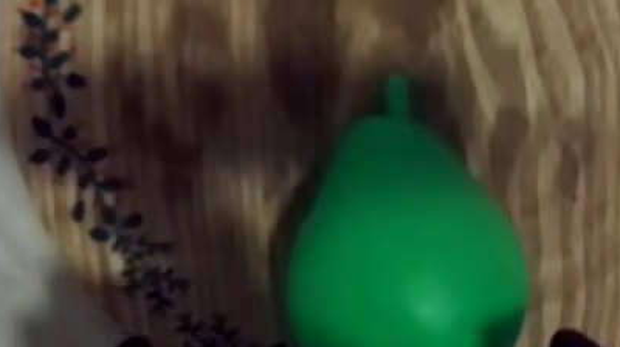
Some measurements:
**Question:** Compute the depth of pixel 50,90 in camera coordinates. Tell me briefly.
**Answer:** I'd estimate 0.202 metres.

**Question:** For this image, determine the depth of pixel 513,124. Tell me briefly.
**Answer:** Roughly 0.196 metres from the viewpoint.

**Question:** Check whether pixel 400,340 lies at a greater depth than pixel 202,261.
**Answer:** Nope

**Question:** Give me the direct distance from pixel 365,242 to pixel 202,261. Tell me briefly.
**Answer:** Best guess: 0.073 metres.

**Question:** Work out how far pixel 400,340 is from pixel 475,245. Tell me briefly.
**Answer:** My estimate is 0.033 metres.

